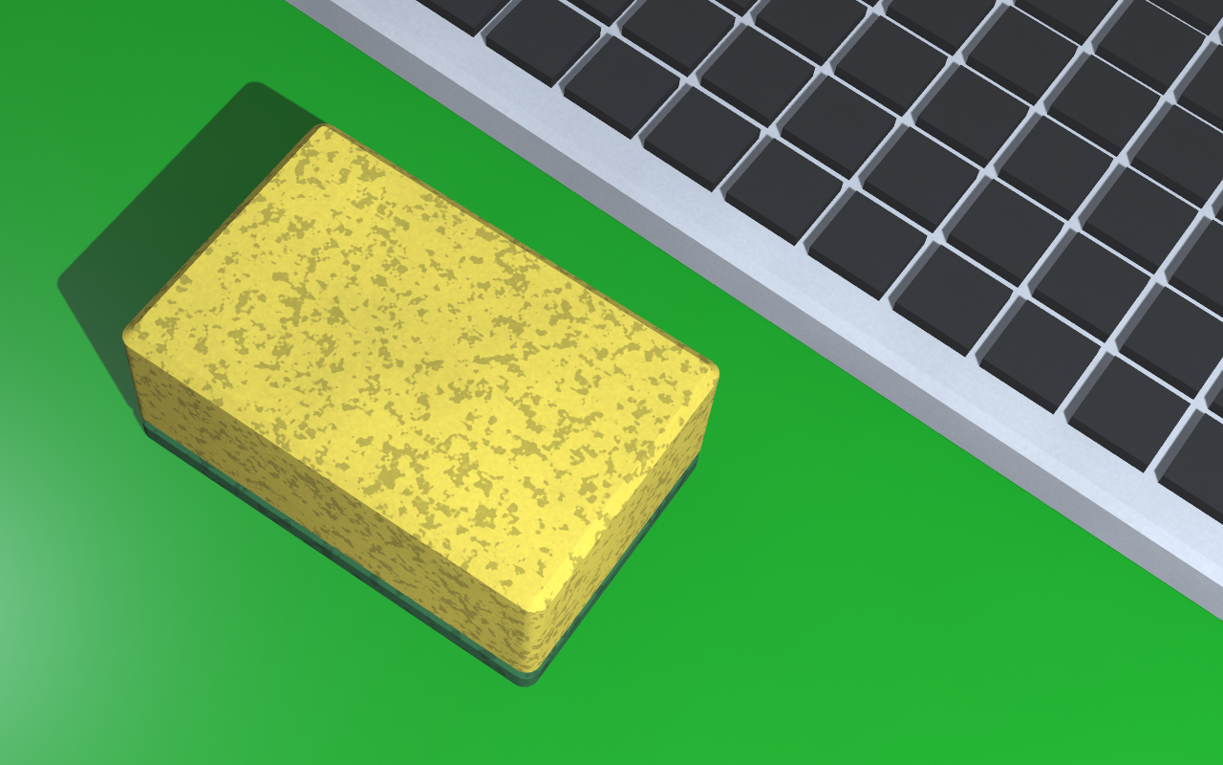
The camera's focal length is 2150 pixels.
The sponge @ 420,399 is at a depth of 36 centimeters.
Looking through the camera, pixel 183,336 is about 36 centimeters away.
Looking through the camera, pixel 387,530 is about 35 centimeters away.
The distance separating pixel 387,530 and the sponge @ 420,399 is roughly 2 centimeters.
